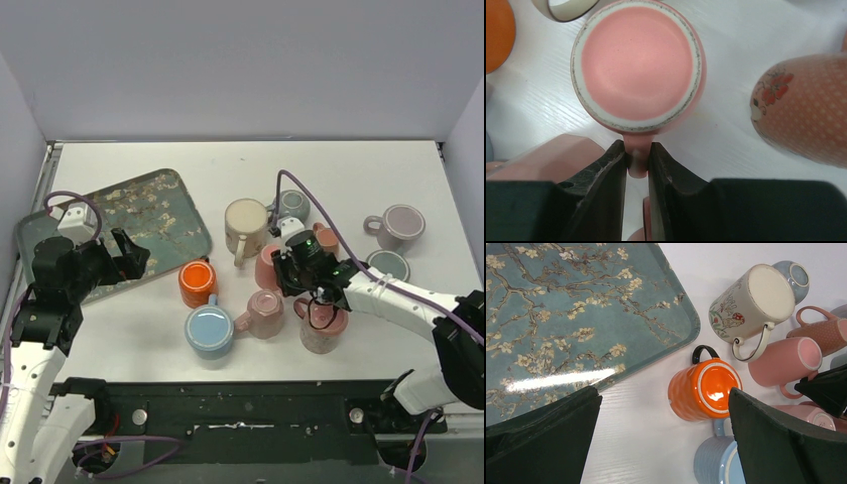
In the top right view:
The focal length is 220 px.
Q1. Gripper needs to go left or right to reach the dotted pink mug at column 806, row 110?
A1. Right

